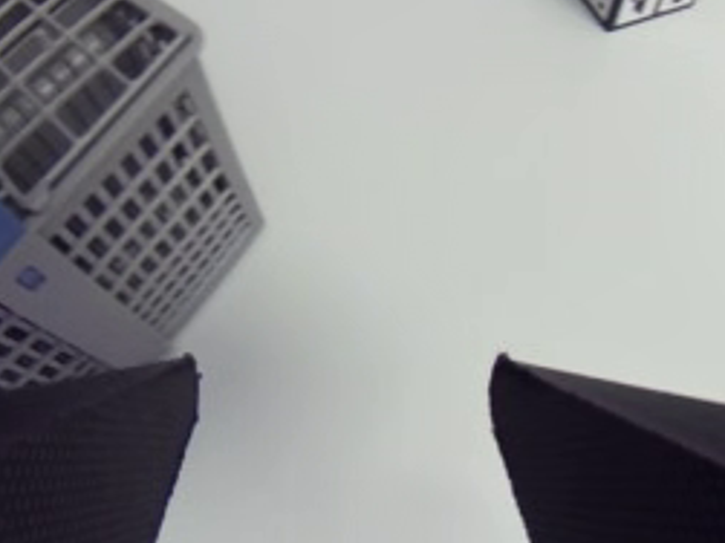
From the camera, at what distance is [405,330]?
0.810 feet

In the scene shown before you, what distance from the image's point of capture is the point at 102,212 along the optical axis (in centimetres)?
15.9

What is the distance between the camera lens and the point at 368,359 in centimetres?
24.4

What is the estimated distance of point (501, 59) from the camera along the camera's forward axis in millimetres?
287

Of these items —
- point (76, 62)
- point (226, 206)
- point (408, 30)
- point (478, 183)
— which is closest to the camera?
point (76, 62)

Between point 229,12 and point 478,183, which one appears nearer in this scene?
point 478,183

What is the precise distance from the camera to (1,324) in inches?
5.77

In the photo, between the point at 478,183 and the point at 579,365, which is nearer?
the point at 579,365

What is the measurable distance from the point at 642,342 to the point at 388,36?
0.179 m

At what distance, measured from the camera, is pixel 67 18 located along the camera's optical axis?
0.162 m

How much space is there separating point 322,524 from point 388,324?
0.258 ft

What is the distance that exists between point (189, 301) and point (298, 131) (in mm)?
92

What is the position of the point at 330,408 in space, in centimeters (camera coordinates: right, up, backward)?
(-1.2, -5.1, -23.9)

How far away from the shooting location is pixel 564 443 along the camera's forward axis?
8.8cm

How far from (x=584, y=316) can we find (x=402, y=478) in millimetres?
92

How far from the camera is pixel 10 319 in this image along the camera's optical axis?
14.8 cm

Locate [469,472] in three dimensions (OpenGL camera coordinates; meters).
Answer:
(0.038, -0.073, -0.227)

